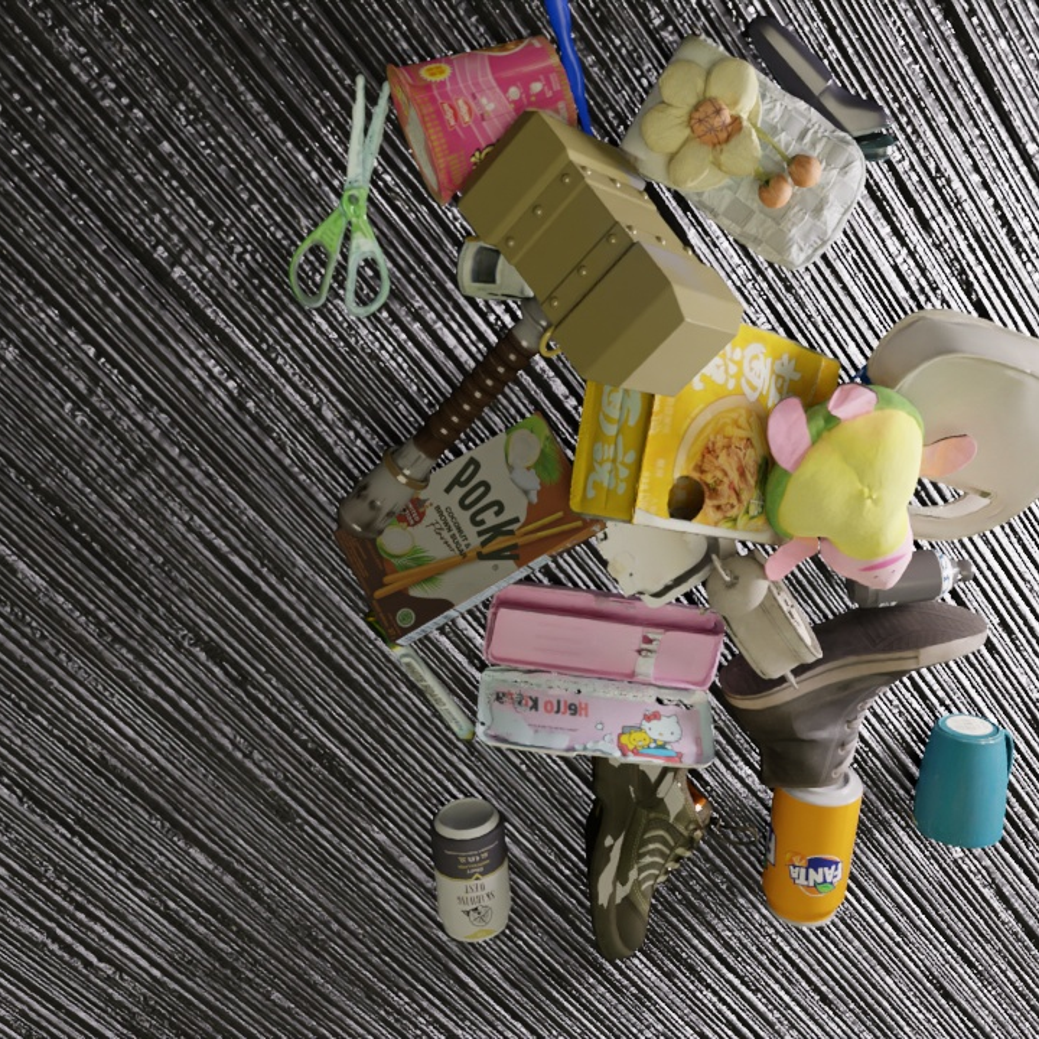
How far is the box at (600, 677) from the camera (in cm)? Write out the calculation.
Edges: (483, 655), (713, 680)
True size across the view ≈ 19.2 cm
Size in the image = √((713 - 483)² + (680 - 655)²) = 231 px
Focal length ≈ 1320 px
Depth = focal length · true size / size in the image = 1320 · 19.2 / 231 = 109.7 cm
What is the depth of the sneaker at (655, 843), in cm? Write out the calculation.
Edges: (647, 764), (628, 957)
True size across the view ≈ 17.1 cm
Size in the image = √((647 - 628)² + (957 - 764)²) = 194 px
Depth = focal length · true size / size in the image = 1320 · 17.1 / 194 = 116.4 cm
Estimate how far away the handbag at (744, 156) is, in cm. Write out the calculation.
Edges: (649, 92), (843, 226)
True size across the view ≈ 16.8 cm
Size in the image = √((843 - 649)² + (226 - 92)²) = 236 px
Depth = focal length · true size / size in the image = 1320 · 16.8 / 236 = 94.0 cm
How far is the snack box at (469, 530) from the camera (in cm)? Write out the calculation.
Edges: (362, 592), (571, 469)
True size across the view ≈ 18.8 cm
Size in the image = √((571 - 362)² + (592 - 469)²) = 243 px
Depth = focal length · true size / size in the image = 1320 · 18.8 / 243 = 102.1 cm
